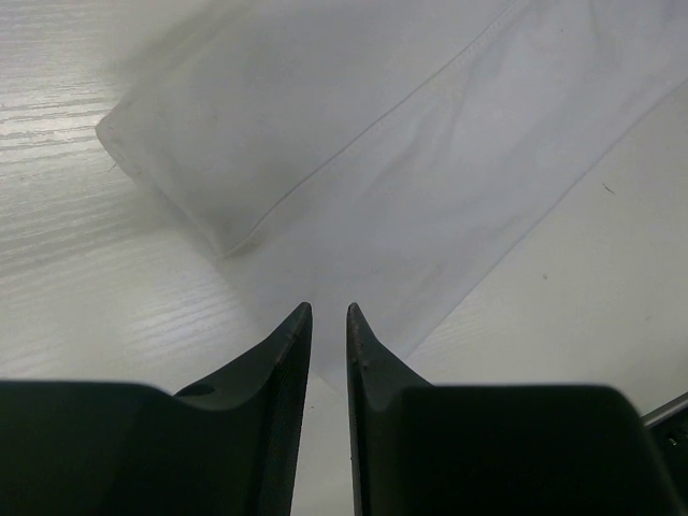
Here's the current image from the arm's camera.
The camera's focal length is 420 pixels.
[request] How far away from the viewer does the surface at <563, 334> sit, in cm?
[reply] Around 31.4 cm.
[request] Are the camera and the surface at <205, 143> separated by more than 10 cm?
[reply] Yes.
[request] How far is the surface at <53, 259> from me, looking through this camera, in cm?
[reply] Around 16.8 cm.
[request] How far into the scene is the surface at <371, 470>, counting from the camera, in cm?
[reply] Around 5.6 cm.
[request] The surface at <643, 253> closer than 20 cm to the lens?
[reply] No.
